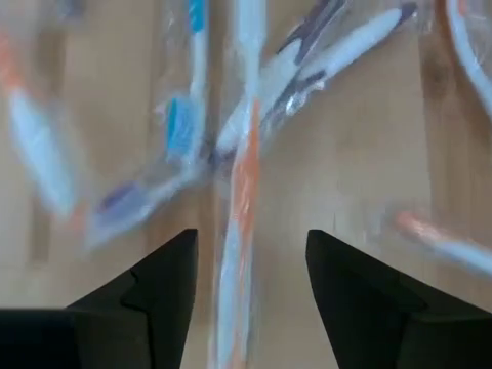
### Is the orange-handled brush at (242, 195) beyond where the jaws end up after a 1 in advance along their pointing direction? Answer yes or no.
yes

